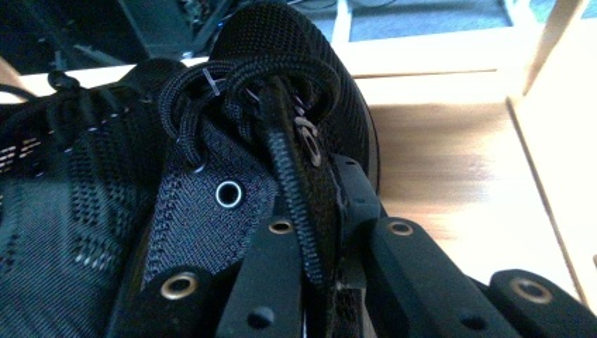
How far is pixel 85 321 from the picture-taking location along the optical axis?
127mm

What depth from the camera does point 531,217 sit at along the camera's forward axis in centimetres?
17.2

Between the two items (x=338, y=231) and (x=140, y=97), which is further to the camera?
(x=140, y=97)

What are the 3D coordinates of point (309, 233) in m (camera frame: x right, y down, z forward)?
(0.003, 0.015, 0.069)

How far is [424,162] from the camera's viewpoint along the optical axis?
0.207 m

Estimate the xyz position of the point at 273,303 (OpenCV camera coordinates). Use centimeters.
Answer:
(-0.4, 2.4, 5.3)

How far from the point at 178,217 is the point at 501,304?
0.289 ft

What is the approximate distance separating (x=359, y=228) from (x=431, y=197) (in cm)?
13.0

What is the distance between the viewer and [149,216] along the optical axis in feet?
0.539

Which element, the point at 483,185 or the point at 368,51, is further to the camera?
the point at 368,51

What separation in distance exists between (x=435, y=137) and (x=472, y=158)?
0.028 meters

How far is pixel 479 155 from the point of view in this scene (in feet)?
0.663

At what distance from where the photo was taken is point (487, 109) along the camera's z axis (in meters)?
0.222

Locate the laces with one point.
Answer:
(233, 90)

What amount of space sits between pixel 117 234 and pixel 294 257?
0.119 m

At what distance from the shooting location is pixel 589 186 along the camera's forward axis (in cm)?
17.5

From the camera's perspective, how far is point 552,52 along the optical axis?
19.1cm

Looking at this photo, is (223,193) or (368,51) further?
(368,51)
